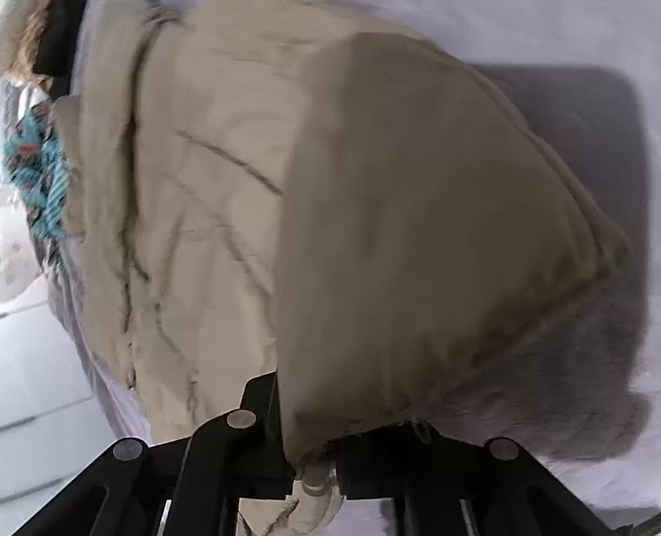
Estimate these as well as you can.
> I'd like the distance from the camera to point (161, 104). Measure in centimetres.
Estimated at 21.9 centimetres.
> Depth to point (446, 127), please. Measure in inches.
About 3.2 inches from the camera.
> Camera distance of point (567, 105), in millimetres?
Its depth is about 87 millimetres.
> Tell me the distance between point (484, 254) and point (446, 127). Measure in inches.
~1.3 inches
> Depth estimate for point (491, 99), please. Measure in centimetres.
Point (491, 99) sits about 8.7 centimetres away.
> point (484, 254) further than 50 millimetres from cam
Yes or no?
Yes
